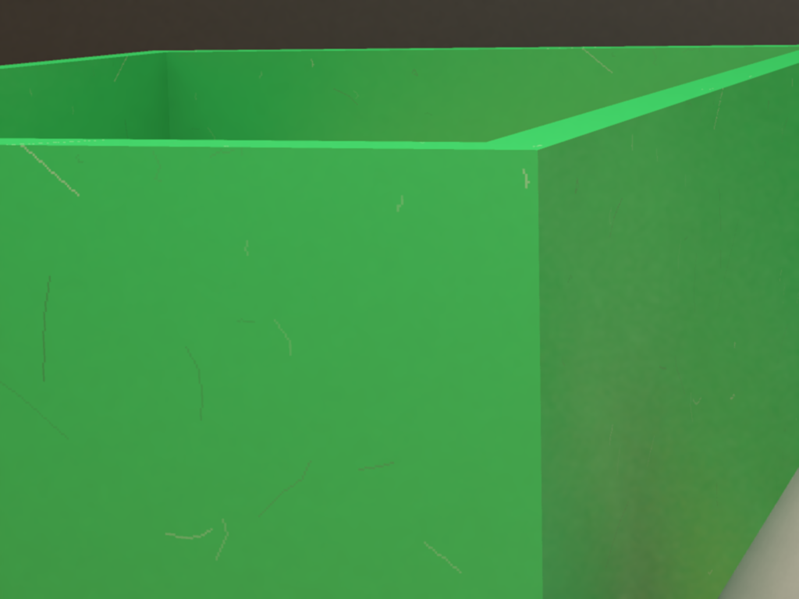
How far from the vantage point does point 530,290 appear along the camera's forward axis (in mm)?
299

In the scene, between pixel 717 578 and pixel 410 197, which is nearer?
pixel 410 197

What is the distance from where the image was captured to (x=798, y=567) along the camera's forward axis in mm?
339

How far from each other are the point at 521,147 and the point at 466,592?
0.235ft

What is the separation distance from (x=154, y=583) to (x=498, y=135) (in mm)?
374

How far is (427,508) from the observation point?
12.23 inches

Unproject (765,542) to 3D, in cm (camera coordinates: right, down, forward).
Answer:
(6.6, 4.4, 35.0)

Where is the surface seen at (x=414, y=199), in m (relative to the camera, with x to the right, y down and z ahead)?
(0.002, -0.016, 0.303)

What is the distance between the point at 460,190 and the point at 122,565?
3.54 inches

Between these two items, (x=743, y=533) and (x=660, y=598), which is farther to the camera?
(x=743, y=533)

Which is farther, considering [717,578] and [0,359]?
[717,578]

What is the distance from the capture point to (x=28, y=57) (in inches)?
41.32

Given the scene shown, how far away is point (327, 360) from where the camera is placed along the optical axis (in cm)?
31.2

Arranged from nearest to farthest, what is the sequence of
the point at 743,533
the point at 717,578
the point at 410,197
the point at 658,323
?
the point at 410,197, the point at 658,323, the point at 717,578, the point at 743,533

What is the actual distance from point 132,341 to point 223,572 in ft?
0.137

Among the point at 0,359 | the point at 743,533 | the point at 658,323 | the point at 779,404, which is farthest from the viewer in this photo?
the point at 779,404

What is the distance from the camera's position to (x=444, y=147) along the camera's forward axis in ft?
0.995

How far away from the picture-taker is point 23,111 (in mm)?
626

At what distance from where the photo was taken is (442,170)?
30.0 centimetres

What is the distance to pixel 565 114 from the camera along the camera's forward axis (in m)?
0.672

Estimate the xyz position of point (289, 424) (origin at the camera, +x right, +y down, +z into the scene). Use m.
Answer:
(-0.018, 0.020, 0.317)

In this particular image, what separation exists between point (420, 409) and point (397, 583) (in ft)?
0.097

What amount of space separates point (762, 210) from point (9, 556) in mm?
228
